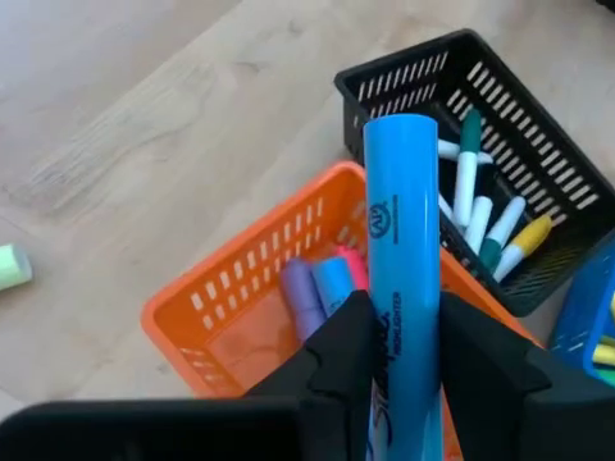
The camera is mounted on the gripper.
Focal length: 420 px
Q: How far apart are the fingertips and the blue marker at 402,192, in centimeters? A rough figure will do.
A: 3 cm
